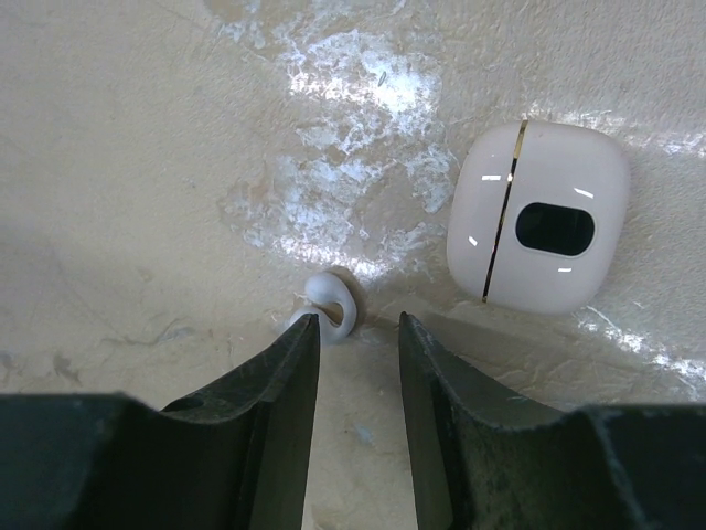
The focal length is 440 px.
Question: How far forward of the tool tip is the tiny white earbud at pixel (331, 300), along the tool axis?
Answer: 1.7 centimeters.

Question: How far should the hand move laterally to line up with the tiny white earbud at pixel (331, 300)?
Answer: Left by 1.0 centimeters.

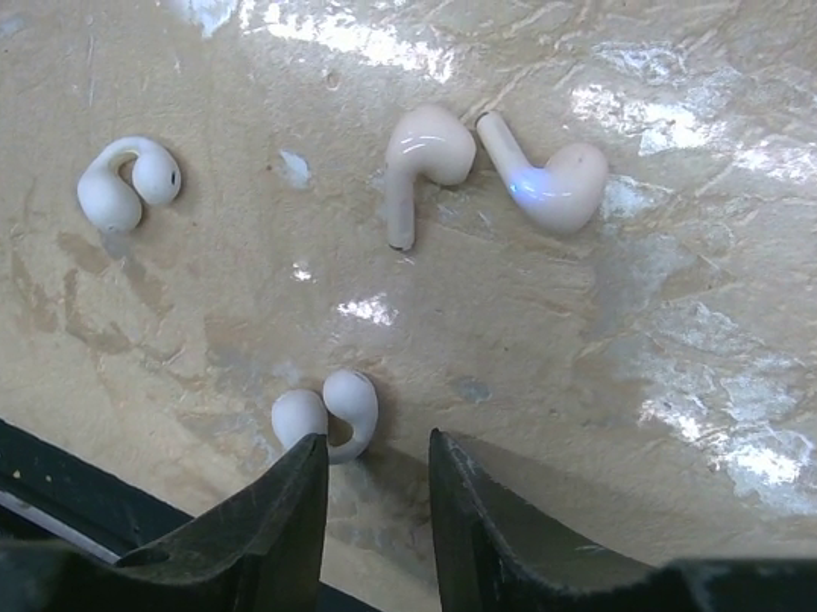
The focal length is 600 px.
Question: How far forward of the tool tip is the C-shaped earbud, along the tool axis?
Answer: 1.1 centimeters.

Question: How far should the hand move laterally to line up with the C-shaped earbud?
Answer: Left by 1.3 centimeters.

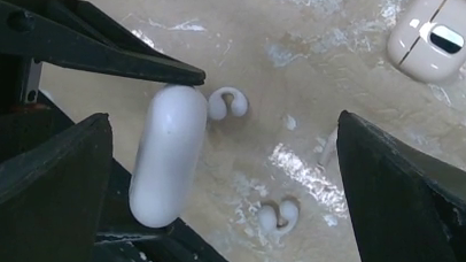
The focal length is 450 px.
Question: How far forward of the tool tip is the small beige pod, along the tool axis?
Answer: 10.1 centimeters.

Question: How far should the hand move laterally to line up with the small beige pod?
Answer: Right by 12.3 centimeters.

